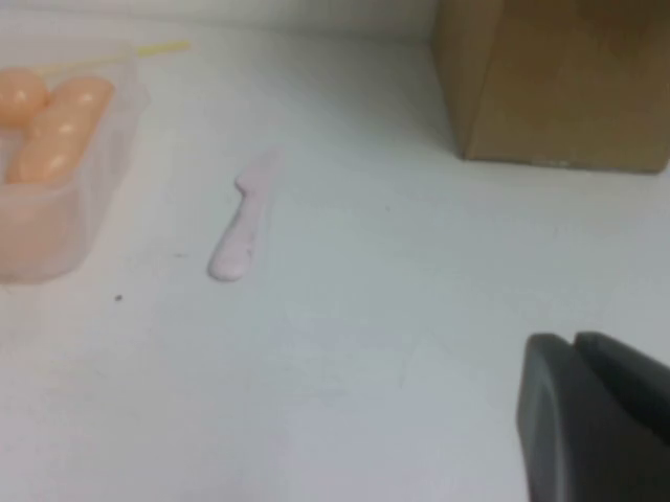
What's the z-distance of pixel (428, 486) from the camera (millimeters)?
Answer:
255
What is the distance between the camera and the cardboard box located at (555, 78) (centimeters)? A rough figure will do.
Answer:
45
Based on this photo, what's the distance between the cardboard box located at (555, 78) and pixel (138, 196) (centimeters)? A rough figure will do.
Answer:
30
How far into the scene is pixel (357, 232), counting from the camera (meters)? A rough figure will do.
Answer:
0.40
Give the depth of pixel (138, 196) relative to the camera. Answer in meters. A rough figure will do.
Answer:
0.42
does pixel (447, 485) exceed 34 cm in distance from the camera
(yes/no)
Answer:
No.
